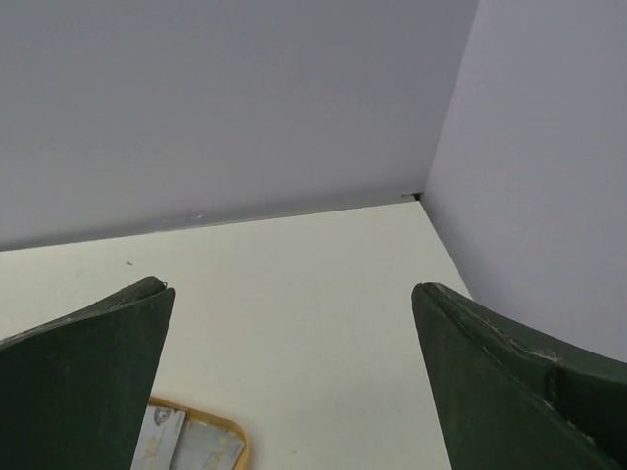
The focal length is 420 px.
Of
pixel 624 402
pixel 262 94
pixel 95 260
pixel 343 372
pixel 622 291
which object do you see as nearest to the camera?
pixel 624 402

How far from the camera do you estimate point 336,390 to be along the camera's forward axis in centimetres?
59.8

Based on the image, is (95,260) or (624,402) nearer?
(624,402)

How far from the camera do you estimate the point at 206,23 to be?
0.57 metres

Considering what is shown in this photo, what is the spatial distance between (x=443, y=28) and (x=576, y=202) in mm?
333

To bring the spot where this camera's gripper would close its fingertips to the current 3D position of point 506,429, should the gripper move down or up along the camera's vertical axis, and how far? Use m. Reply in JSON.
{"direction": "down", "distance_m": 0.021}

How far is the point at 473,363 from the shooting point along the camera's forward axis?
0.10 metres

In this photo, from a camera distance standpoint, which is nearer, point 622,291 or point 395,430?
point 622,291

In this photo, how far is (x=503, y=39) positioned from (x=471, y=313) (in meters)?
0.63

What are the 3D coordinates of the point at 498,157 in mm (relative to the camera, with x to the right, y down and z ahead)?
(284, -120, 658)

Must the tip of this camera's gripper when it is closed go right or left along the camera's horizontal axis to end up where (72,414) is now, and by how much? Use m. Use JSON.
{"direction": "left", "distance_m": 0.041}

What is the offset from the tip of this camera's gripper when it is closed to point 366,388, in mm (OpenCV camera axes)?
(83, 199, 452)

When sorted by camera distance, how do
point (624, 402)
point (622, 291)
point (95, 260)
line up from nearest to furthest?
point (624, 402) < point (622, 291) < point (95, 260)

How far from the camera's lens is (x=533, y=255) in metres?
0.61

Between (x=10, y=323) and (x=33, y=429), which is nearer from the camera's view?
(x=33, y=429)

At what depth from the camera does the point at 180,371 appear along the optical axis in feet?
1.99

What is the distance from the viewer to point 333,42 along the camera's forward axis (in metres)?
0.64

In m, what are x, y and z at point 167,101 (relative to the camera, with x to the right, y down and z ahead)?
(-0.226, -0.206, 0.641)

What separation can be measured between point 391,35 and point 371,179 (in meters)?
0.28

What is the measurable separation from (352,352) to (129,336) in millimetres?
559

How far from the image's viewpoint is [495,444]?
9.0cm

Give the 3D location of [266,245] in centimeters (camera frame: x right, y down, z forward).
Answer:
(-8.7, 1.9, 78.1)

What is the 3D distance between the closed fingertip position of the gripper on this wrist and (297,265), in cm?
60.4

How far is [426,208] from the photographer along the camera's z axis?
2.974 feet

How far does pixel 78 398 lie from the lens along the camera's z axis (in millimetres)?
85

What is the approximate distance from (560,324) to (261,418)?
16.68 inches

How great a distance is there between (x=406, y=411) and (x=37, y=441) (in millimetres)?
575
